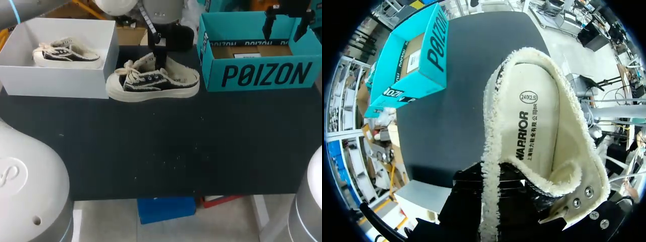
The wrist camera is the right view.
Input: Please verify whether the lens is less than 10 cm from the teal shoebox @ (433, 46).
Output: nope
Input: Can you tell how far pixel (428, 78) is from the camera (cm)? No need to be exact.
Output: 23 cm
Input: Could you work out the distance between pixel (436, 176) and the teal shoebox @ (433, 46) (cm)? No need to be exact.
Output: 45 cm
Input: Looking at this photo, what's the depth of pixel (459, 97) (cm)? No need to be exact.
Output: 32 cm
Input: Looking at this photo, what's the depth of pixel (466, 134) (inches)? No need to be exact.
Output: 13 in
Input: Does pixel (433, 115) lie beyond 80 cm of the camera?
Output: nope
